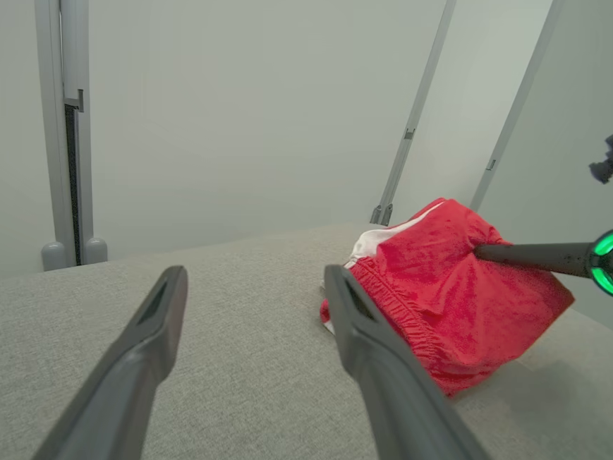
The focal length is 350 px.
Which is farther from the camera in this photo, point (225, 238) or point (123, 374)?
point (225, 238)

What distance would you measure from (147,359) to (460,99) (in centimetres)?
133.2

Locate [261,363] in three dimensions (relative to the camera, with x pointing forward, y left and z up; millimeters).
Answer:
(239, 32, -95)

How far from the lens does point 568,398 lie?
0.972 ft

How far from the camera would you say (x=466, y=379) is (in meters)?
0.254

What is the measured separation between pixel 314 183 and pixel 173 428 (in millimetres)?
865

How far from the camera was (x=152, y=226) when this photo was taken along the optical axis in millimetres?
699

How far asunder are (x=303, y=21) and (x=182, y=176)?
41.8cm

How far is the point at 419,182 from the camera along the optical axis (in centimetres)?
131.7

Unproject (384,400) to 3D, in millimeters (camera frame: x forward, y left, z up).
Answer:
(68, -15, -33)

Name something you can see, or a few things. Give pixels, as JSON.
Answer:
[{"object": "gathered elastic hem", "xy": [396, 313]}]

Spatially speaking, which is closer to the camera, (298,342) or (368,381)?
(368,381)

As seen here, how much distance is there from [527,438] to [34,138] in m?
0.695

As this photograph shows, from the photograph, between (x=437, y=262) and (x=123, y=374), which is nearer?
(x=123, y=374)

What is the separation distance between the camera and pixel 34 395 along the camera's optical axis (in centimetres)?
17.3

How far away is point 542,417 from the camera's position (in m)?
0.267

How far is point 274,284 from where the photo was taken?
0.351 metres

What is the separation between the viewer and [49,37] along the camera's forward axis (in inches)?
18.37
